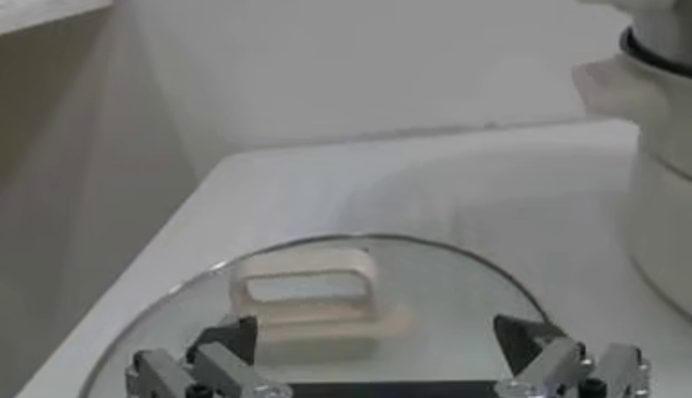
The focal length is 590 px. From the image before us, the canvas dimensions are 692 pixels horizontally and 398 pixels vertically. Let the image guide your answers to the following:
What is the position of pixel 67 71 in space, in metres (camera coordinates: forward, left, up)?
(0.738, 0.350, 0.161)

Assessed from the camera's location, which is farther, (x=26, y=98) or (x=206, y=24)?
(x=26, y=98)

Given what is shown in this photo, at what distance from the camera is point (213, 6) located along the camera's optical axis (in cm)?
68.0

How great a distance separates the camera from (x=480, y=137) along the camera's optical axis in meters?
0.668

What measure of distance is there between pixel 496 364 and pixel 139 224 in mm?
606

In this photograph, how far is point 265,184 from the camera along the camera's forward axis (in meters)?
0.633

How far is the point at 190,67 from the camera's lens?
2.341 ft

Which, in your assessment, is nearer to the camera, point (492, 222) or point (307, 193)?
point (492, 222)

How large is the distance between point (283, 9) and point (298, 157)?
0.169 m

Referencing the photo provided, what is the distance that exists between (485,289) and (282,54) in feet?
1.334

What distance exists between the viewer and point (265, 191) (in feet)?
2.011

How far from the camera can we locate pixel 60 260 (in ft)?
2.821

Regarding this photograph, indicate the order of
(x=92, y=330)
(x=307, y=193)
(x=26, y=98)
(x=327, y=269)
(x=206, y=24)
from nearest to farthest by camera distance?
(x=327, y=269)
(x=92, y=330)
(x=307, y=193)
(x=206, y=24)
(x=26, y=98)

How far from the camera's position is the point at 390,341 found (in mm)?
367

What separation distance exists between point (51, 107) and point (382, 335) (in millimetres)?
620

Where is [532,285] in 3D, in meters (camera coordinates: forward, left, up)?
(0.405, -0.127, -0.059)

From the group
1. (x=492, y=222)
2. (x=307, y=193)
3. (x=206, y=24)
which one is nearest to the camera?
(x=492, y=222)

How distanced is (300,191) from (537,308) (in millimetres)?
292

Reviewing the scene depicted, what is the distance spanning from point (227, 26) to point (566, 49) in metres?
0.384

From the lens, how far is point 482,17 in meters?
0.643

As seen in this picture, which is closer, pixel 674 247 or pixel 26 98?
pixel 674 247

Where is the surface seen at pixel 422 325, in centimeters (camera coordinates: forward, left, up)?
(37.9, -4.9, -8.0)

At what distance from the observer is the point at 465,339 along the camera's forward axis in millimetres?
361
